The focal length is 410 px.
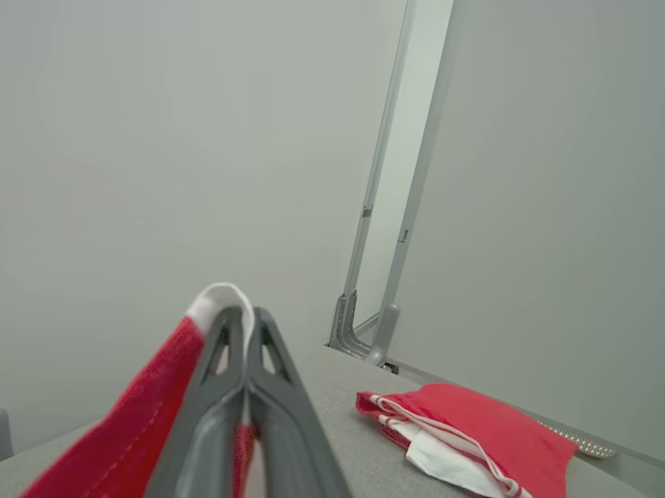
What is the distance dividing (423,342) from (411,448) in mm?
717

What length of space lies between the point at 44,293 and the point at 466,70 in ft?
2.976

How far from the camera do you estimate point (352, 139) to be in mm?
1029

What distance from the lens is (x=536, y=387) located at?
947 mm

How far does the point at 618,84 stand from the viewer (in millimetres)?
815

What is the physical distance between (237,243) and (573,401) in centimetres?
75.1

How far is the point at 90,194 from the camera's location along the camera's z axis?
1.745 ft

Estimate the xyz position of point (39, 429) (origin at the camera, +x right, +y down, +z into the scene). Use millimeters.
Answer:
(-454, 281, 548)

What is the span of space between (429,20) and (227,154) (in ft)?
2.095

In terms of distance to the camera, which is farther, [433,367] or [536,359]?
[433,367]

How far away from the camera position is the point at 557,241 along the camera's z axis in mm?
902

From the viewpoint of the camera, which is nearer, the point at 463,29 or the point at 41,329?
the point at 41,329

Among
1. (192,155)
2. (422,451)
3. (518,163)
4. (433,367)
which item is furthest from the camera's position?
(433,367)

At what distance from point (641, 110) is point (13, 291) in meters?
1.030

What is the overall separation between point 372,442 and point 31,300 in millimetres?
475

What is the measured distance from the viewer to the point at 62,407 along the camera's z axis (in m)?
0.573

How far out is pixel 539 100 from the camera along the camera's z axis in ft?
2.903

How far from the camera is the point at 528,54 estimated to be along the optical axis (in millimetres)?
882

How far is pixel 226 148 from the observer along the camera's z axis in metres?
0.718

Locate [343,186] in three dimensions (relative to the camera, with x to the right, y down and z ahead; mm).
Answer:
(23, -153, 1057)

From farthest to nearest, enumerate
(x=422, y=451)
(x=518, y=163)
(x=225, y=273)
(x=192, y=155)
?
(x=518, y=163) → (x=225, y=273) → (x=192, y=155) → (x=422, y=451)

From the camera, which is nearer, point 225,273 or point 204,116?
point 204,116

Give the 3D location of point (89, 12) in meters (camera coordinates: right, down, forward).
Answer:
(-0.292, -0.292, 0.477)
